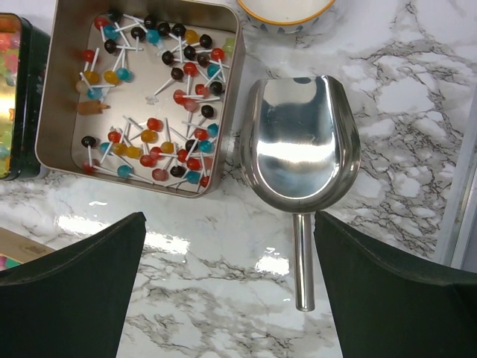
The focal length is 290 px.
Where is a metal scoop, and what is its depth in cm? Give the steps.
Location: (300, 148)
Endpoints: (296, 78), (309, 310)
Span in pixels = √((309 − 296)² + (310 − 78)²) = 232 px
Actual span ≈ 23.7 cm
Distance = focal length × actual span / span in pixels = 290 × 23.7 / 232 = 29.6 cm
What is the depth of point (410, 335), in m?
0.07
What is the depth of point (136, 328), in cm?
35.1
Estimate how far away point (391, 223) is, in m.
0.32
